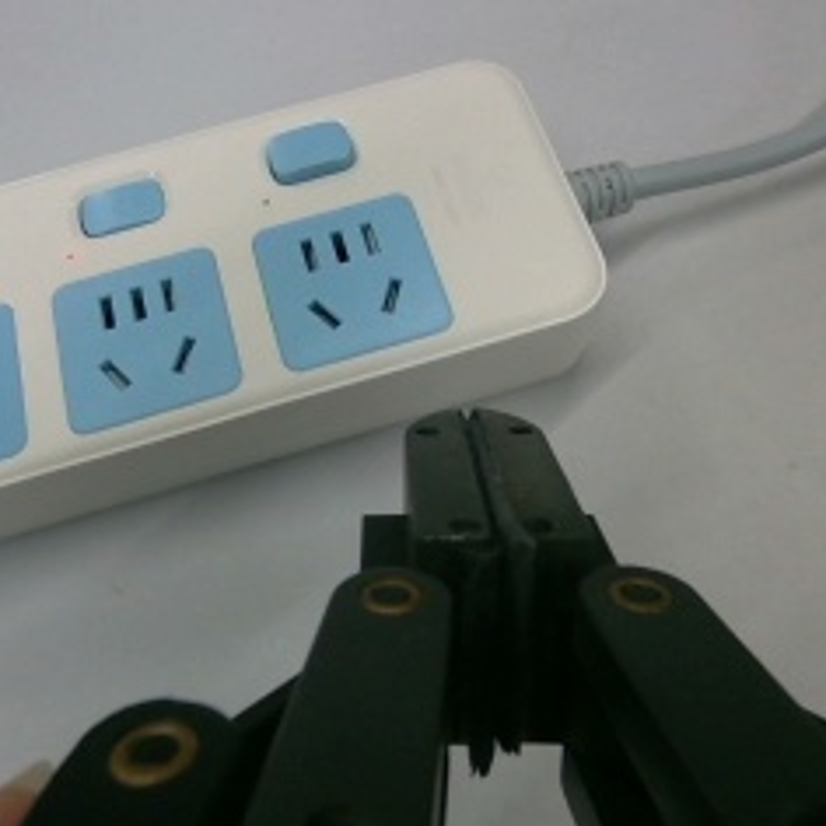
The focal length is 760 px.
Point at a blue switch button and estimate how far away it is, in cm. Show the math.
Pixel: (309, 152)
Edges: (272, 163), (353, 140)
Apparent size = √((353 − 272)² + (163 − 140)²) = 84 px
True size ≈ 1.8 cm
Depth = focal length × true size / apparent size = 760 × 1.8 / 84 = 16.3 cm
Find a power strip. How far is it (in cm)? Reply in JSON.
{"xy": [92, 334], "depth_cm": 15.1}
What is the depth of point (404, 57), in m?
0.215
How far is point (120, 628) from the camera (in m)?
0.161
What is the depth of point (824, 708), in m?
0.151
